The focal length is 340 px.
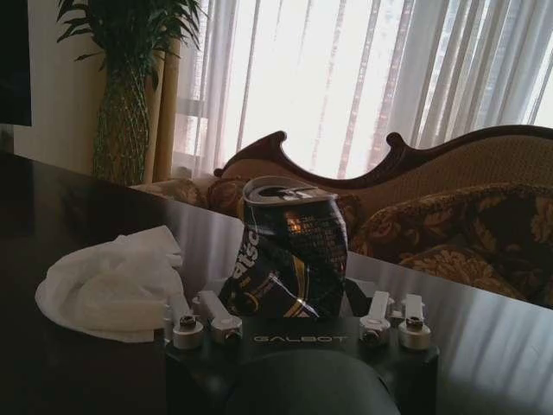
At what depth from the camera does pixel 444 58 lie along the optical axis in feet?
6.212

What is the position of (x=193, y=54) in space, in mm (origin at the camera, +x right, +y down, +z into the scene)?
(-598, -1167, 2521)

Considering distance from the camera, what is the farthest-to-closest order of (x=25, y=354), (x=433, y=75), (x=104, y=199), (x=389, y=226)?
(x=433, y=75) > (x=389, y=226) > (x=104, y=199) > (x=25, y=354)

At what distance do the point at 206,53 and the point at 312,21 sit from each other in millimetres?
812

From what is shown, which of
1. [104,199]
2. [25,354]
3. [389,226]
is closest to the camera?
[25,354]

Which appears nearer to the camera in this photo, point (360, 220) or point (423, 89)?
point (360, 220)

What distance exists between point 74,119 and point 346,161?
79.82 inches

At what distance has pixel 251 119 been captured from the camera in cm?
239.4

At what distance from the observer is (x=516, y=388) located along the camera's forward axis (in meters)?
0.205

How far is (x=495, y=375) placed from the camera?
0.213 meters

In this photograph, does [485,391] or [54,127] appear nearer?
[485,391]

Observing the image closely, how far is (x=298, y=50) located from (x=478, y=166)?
53.87 inches

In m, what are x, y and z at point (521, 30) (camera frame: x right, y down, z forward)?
(1.294, -0.933, 1.751)

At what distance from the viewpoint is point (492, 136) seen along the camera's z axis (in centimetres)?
134.8

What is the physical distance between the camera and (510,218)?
1.131 meters

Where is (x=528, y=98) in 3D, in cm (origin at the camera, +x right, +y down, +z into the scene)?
(136.2, -59.5, 178.9)

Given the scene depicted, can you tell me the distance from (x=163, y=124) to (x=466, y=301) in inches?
102.46

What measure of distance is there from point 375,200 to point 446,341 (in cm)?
126.4

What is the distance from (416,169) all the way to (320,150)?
2.766 feet

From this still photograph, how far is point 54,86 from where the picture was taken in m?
2.328

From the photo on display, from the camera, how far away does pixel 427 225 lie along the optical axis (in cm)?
124.2

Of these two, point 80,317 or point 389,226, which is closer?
point 80,317

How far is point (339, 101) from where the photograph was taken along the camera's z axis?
214.1cm
